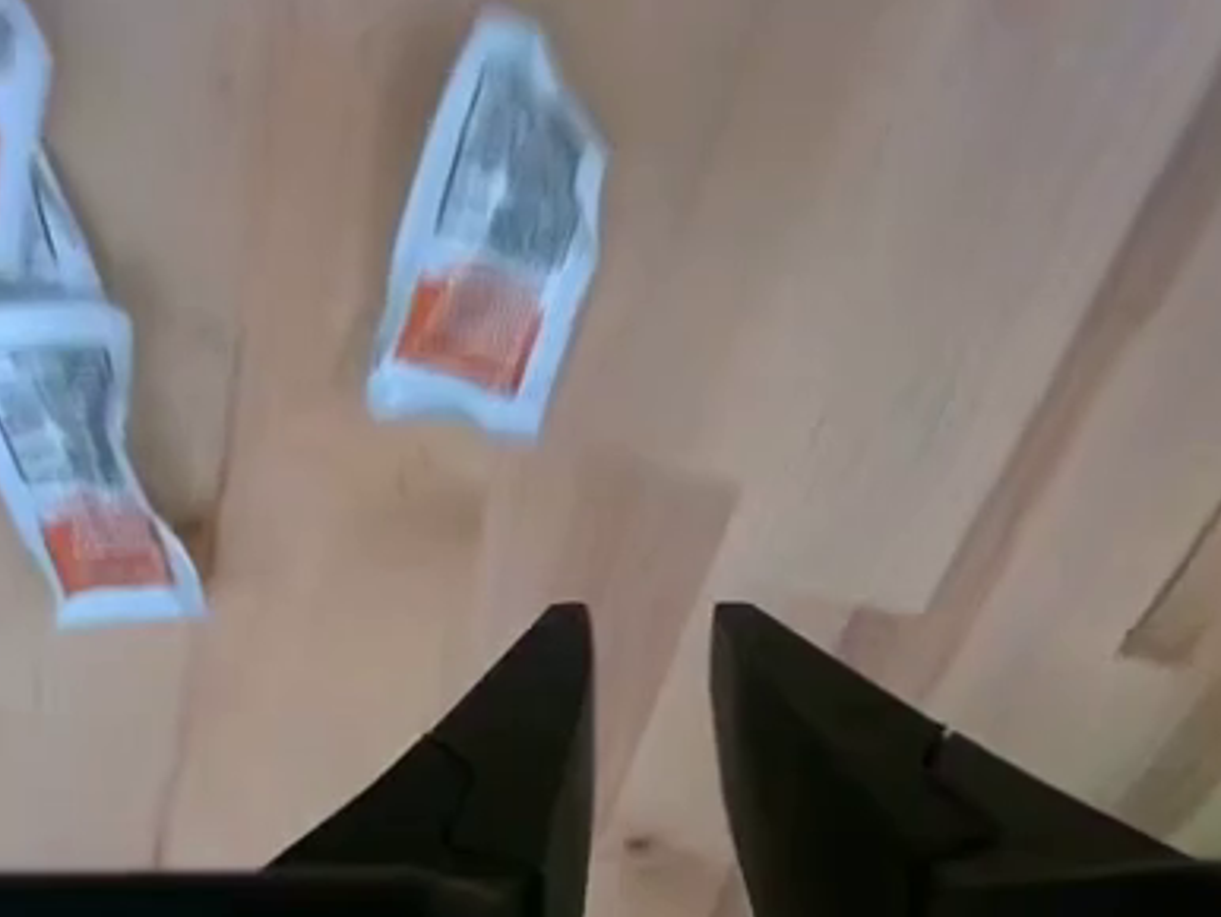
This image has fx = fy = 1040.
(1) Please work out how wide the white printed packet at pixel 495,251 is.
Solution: Looks like 29 millimeters.
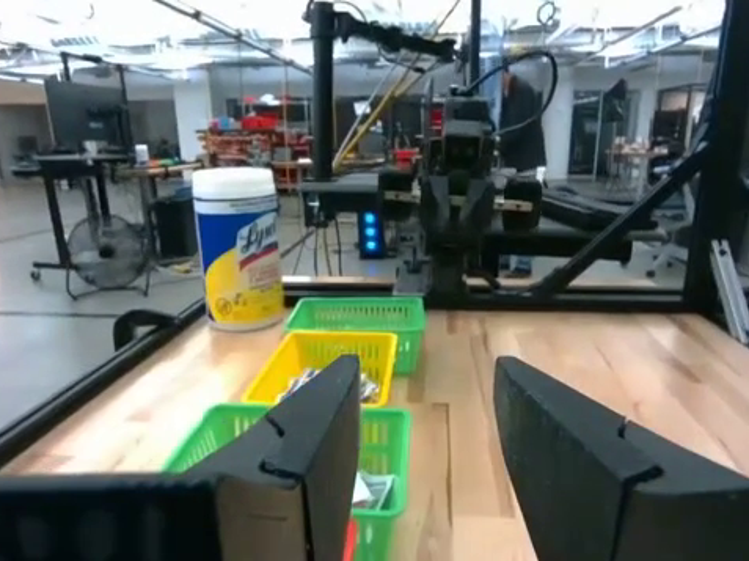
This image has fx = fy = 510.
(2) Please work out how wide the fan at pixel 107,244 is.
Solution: Looks like 549 millimeters.
